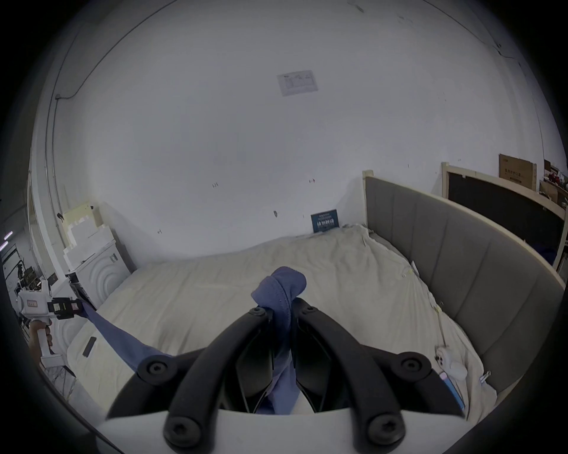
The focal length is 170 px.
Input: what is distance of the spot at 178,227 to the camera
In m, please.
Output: 1.132
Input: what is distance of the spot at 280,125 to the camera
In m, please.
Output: 0.886
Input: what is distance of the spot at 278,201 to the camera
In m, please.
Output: 1.063
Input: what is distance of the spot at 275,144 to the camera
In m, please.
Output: 0.932
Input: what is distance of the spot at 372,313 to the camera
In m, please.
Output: 0.438
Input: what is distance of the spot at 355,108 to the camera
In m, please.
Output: 0.826
